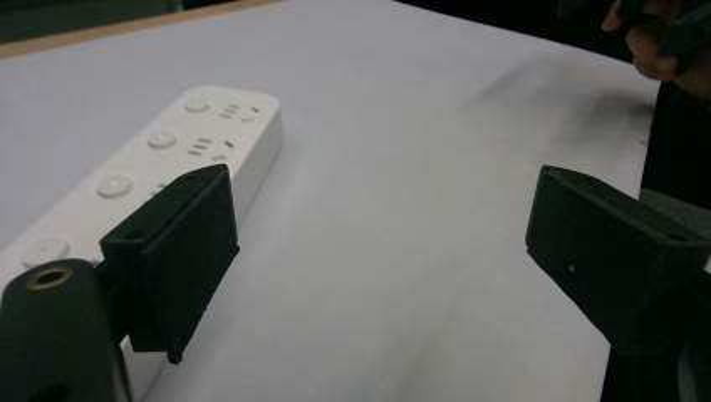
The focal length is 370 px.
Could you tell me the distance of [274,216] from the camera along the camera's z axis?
21.0cm

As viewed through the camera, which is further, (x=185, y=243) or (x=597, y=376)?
(x=597, y=376)

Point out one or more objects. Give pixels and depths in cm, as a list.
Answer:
- strip (168, 158): 19.3 cm

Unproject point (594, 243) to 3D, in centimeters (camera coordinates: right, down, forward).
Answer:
(5.2, 0.9, 7.9)

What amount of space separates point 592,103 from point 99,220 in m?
0.423

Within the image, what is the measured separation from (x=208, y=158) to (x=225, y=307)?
0.081 m

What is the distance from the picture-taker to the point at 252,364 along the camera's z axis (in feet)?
0.477

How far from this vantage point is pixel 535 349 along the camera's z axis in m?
0.159

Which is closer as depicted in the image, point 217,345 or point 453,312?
point 217,345

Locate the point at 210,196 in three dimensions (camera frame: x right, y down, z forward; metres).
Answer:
(-0.034, -0.001, 0.086)

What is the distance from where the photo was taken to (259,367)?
0.144 meters

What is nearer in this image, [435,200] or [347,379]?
[347,379]

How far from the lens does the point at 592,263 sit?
79mm

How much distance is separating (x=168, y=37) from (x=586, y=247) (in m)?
0.480

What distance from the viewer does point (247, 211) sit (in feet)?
0.694

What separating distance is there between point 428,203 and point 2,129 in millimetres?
304

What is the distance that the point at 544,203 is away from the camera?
93 millimetres

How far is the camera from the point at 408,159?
26.5 cm
